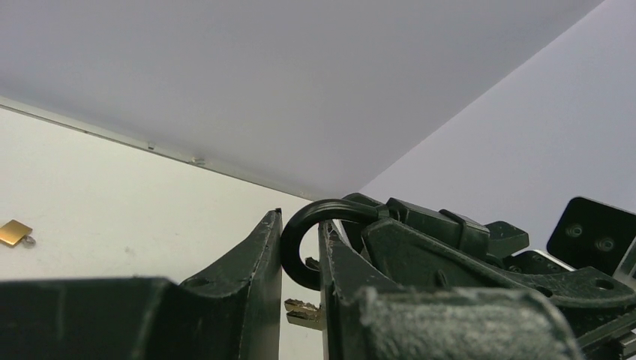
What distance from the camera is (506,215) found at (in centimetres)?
75.2

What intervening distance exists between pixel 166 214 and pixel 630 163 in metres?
0.93

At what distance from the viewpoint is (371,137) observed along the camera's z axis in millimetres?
936

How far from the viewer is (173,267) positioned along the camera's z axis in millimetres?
640

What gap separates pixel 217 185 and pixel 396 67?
528 millimetres

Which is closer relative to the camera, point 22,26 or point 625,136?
point 22,26

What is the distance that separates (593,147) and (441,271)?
75.1 centimetres

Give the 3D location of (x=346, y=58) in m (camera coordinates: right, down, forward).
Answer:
(0.066, -0.277, 0.718)

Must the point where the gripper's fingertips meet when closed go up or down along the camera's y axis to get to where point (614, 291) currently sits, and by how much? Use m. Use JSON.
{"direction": "down", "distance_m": 0.031}

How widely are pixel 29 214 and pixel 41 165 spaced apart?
0.11 metres

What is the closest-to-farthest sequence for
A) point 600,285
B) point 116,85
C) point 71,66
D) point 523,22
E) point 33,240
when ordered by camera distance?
point 600,285 < point 33,240 < point 71,66 < point 116,85 < point 523,22

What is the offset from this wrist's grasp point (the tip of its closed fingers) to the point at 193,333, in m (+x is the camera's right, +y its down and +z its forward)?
(-0.009, 0.000, -0.113)

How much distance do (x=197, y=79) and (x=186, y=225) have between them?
1.033ft

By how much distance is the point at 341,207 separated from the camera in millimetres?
137

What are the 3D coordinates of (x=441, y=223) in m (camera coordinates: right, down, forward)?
(0.066, 0.021, 0.171)

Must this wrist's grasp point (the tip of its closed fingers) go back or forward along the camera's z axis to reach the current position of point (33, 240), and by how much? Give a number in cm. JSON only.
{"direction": "forward", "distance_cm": 37.2}

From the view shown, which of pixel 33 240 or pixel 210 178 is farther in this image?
pixel 210 178

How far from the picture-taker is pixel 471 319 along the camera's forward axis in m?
0.03

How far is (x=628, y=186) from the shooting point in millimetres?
605

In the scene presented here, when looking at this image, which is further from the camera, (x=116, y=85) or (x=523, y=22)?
(x=523, y=22)

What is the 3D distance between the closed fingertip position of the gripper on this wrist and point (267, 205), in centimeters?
76.6

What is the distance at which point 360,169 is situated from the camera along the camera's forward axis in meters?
1.05

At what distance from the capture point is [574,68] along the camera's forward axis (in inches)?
28.56

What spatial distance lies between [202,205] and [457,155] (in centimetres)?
68.1

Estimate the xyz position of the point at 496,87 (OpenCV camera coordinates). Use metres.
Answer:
(0.478, -0.257, 0.856)

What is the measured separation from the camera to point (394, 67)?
2.503ft

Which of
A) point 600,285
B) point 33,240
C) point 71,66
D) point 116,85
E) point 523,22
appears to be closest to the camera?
point 600,285
